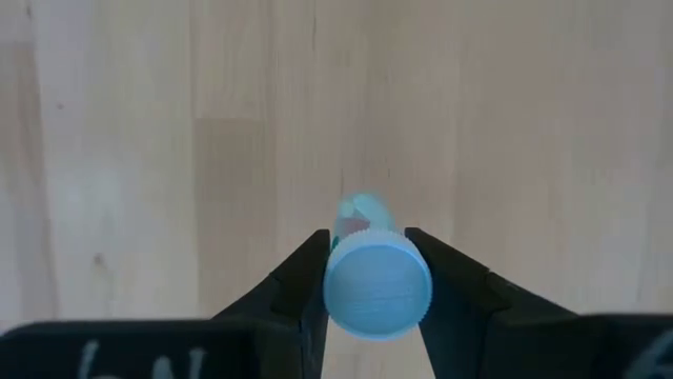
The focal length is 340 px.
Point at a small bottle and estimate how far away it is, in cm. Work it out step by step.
Location: (376, 284)
Edges: (328, 258), (432, 279)
Apparent span = sqrt((432 - 328)**2 + (279 - 258)**2) = 106 px
Physical span ~ 2.4 cm
Distance from the camera = focal length * physical span / apparent span = 340 * 2.4 / 106 = 7.7 cm
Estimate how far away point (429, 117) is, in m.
0.176
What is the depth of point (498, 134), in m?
0.173
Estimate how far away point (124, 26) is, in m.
0.190
